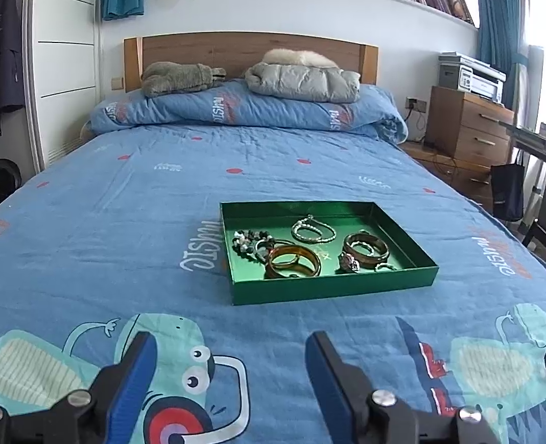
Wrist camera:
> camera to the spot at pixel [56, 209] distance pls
approximately 56.0 centimetres
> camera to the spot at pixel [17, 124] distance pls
approximately 110.8 centimetres
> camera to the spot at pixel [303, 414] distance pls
approximately 24.7 centimetres
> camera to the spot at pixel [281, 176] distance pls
approximately 79.2 centimetres
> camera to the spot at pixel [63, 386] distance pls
approximately 22.9 centimetres
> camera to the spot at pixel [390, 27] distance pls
approximately 167.7 centimetres
